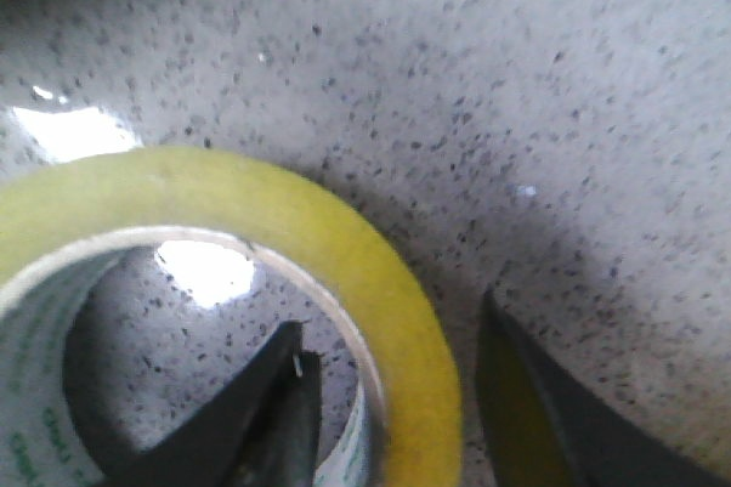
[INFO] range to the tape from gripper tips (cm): 6.6
